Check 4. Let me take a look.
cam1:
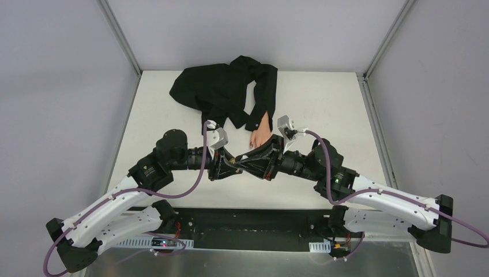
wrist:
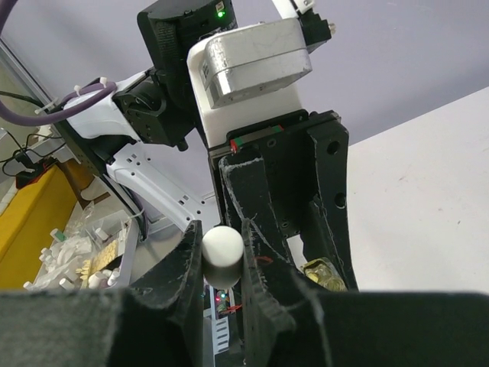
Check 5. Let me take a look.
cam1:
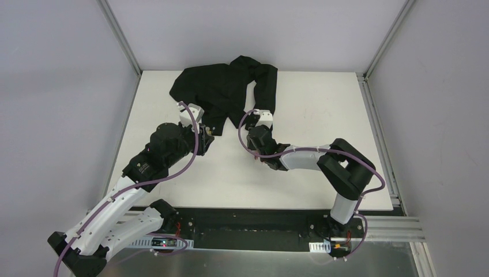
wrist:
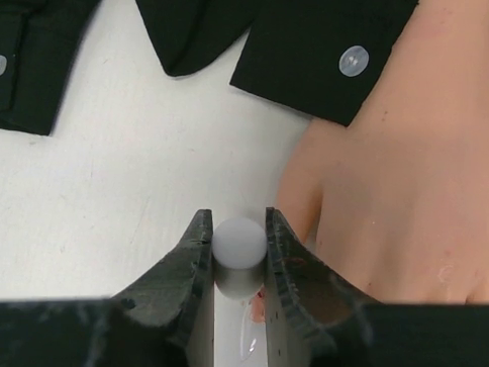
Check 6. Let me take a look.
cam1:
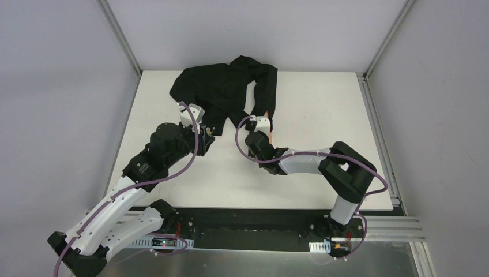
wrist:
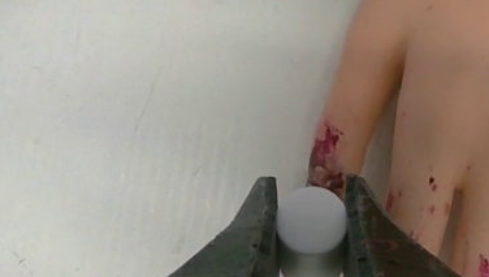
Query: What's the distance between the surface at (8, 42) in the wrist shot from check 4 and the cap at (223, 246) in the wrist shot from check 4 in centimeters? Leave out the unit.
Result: 68.2
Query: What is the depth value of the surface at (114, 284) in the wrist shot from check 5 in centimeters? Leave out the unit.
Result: 20.8
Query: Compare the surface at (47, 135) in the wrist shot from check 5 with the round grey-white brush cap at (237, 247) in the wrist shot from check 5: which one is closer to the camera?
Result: round grey-white brush cap at (237, 247) in the wrist shot from check 5
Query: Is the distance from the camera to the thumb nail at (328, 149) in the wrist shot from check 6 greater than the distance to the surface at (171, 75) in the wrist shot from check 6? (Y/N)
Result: N.
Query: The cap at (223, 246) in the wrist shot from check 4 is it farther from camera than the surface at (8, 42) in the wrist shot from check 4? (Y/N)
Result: N.
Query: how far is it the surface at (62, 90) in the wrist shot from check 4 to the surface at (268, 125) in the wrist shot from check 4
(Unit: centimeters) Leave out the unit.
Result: 60.1
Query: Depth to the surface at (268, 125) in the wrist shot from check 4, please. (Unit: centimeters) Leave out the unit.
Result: 18.6
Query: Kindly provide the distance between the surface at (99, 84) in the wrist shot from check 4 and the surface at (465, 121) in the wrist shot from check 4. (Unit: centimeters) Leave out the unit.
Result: 67.0
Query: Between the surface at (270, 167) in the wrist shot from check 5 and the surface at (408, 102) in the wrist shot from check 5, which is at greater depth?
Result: surface at (270, 167) in the wrist shot from check 5
